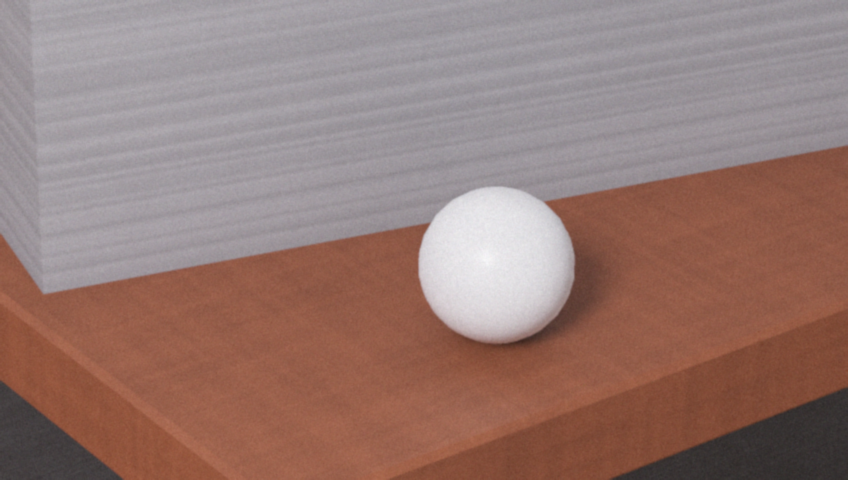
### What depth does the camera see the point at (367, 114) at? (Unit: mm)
~934 millimeters.

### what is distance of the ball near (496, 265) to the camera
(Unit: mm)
~867 millimeters.

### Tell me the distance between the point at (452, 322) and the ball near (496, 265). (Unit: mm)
~24 millimeters.

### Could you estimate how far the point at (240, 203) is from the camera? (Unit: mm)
~929 millimeters.

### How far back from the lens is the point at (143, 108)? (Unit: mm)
~903 millimeters.

